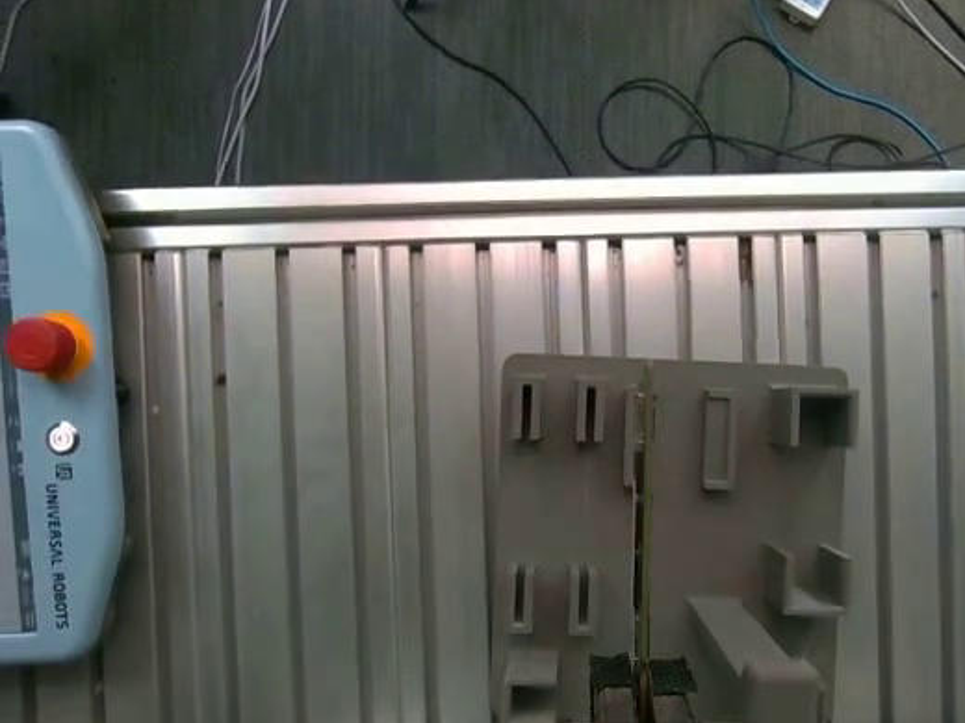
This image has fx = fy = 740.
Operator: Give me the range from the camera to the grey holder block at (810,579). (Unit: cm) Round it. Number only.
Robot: 43
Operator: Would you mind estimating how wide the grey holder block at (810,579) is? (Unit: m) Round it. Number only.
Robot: 0.05
